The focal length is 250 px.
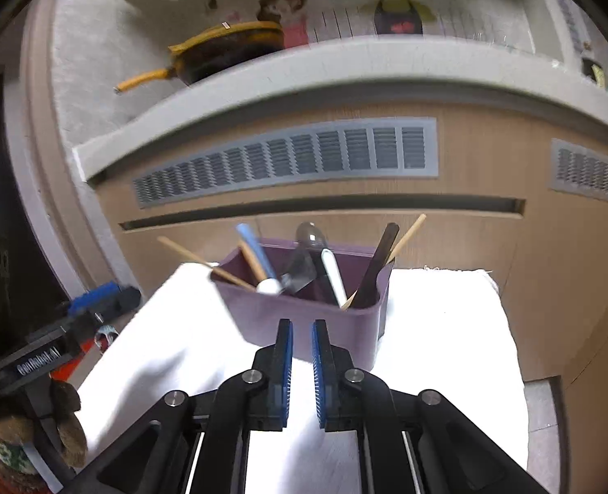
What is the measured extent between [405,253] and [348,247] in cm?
15.2

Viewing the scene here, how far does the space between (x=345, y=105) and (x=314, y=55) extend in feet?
0.26

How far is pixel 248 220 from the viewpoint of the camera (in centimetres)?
43.1

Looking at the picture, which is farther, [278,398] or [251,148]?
[251,148]

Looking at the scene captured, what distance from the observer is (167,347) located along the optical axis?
313 mm

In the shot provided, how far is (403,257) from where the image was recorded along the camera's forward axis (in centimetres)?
37.6

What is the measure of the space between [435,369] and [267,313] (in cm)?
19.1

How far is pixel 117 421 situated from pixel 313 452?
258mm

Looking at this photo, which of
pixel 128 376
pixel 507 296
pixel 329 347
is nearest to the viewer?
pixel 329 347

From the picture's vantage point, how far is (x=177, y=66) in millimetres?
444

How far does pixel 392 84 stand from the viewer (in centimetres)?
25.5

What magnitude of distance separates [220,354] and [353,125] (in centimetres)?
34.7

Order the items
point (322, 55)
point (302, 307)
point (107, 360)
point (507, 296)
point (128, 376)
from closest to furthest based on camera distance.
1. point (302, 307)
2. point (322, 55)
3. point (128, 376)
4. point (107, 360)
5. point (507, 296)

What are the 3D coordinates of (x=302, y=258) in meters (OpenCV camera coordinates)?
(-0.001, 0.011, 0.261)

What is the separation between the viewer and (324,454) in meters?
0.17

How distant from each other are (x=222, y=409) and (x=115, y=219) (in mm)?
706

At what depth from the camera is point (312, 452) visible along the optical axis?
0.17 meters

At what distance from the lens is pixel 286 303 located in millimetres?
220

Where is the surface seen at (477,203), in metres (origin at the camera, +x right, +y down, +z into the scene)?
(0.253, -0.068, 0.302)

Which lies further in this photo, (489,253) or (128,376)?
(489,253)

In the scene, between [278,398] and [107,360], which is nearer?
[278,398]

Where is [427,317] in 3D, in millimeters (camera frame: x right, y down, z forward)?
(159, 88, 286)

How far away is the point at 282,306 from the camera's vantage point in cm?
22.6
